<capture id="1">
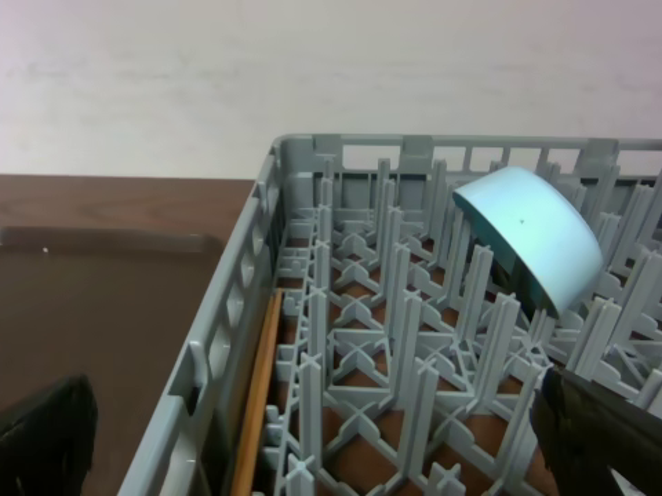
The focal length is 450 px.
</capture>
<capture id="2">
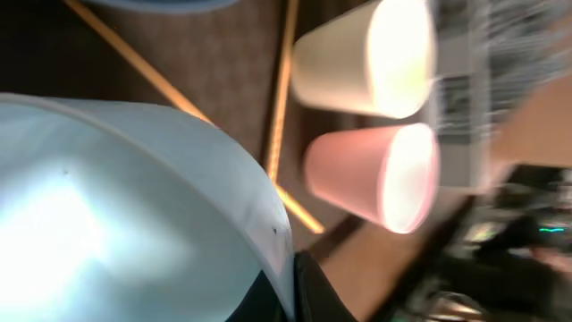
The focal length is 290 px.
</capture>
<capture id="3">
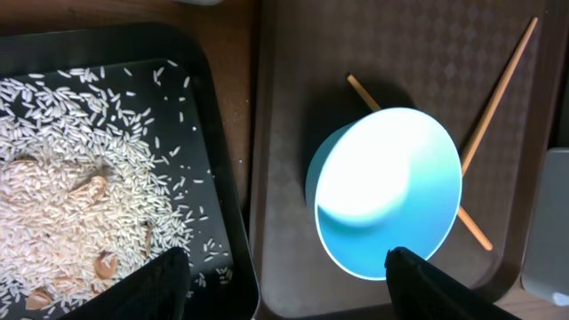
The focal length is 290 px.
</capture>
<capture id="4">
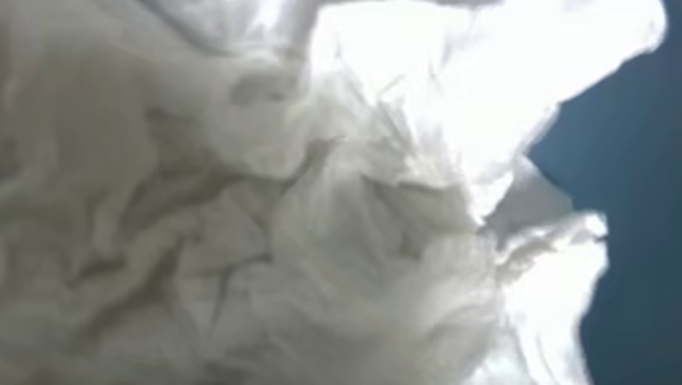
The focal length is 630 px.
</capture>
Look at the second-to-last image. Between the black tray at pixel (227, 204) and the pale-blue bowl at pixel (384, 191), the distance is 12.9 cm.
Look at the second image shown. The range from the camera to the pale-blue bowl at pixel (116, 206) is 11.7 cm.
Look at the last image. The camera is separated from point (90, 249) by 8.8 cm.
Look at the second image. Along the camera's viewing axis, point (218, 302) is 12.0 cm out.
